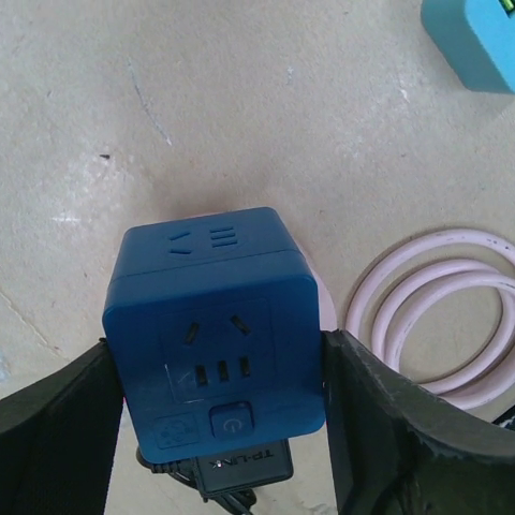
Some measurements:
1. Before I do anything, I need to know how wide the blue plastic cube socket at (211, 322) is. Answer in a sentence.
The width of the blue plastic cube socket at (211, 322) is 56 mm.
